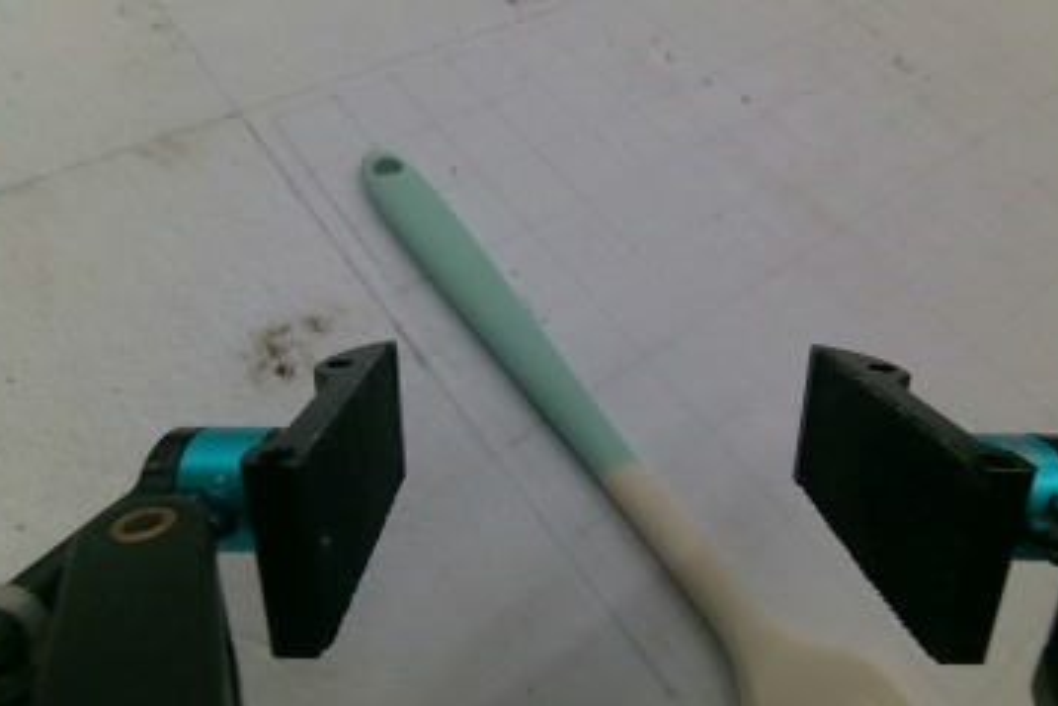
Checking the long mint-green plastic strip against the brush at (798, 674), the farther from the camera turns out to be the long mint-green plastic strip.
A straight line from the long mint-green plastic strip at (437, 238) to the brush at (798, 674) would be 0.12 m long.
